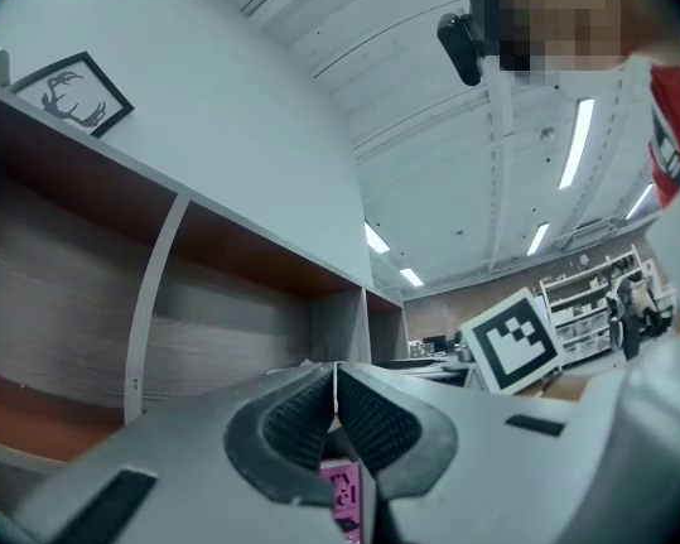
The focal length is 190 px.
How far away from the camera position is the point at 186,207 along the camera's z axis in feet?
0.42

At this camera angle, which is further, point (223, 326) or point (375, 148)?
point (375, 148)

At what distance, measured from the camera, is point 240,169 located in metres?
0.36

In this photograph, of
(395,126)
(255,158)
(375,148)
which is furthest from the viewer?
(375,148)

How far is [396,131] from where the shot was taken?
1498 millimetres

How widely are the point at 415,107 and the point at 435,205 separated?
138.8 centimetres

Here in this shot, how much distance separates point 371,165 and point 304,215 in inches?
67.01

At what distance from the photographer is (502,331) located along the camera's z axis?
0.12m

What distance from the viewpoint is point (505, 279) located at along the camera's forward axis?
12.549 feet

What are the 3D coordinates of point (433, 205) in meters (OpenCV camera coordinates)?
(1.287, -0.909, 2.393)

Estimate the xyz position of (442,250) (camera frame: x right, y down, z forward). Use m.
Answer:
(1.965, -0.402, 3.421)

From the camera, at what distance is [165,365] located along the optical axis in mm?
167

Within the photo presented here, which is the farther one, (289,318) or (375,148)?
(375,148)

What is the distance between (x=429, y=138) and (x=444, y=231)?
174.0cm

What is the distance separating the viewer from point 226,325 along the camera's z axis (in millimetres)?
252

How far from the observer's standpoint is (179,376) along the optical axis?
17.7 centimetres

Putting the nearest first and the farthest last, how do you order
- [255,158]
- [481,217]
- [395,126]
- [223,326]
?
[223,326] → [255,158] → [395,126] → [481,217]

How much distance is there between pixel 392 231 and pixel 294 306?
2796 millimetres

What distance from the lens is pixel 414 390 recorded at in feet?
0.23

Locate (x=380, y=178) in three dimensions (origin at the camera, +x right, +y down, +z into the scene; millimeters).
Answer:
(465, -1056, 2003)

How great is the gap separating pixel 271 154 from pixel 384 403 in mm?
589

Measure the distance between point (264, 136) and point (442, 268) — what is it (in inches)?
174.20

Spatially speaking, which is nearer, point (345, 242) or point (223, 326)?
point (223, 326)
